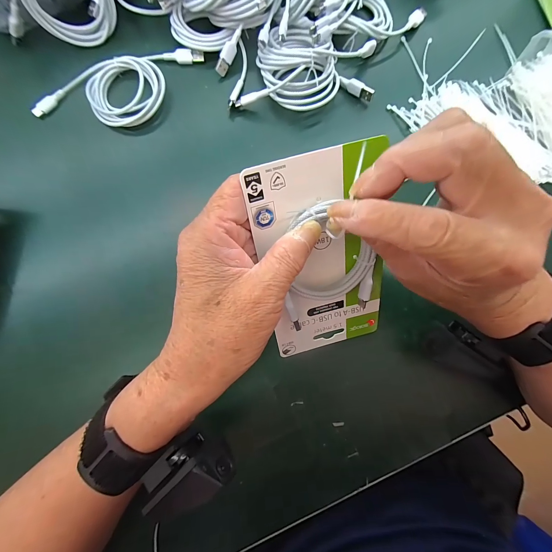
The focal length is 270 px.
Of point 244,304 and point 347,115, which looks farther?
point 347,115

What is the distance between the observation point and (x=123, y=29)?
0.327 metres

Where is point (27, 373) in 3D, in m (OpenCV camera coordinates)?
(-0.248, 0.097, 0.273)

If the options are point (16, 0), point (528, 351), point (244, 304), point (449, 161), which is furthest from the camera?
point (16, 0)

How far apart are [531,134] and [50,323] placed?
22.06 inches

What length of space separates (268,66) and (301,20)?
0.209 feet

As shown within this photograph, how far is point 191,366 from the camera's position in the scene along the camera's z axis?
0.152 meters

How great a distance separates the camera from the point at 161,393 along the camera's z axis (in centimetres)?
15.7

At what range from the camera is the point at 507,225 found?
4.77 inches

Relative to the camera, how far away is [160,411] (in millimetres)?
155

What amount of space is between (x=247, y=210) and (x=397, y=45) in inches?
12.97

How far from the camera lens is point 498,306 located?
0.597 feet

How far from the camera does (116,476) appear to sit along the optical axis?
0.530ft

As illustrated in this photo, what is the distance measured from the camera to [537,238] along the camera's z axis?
120 millimetres

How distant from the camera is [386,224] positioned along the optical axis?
129mm

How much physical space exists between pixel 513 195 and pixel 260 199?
0.417 feet

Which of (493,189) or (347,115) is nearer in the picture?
(493,189)

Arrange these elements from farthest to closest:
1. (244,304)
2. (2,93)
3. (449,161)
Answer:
1. (2,93)
2. (244,304)
3. (449,161)

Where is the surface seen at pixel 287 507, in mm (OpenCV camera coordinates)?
(10, 206, 243)

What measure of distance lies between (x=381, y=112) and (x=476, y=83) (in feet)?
0.371

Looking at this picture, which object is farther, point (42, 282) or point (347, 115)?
point (347, 115)

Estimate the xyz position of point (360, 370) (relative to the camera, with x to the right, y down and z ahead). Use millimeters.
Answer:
(85, 95, 275)

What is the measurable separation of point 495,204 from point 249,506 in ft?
0.967
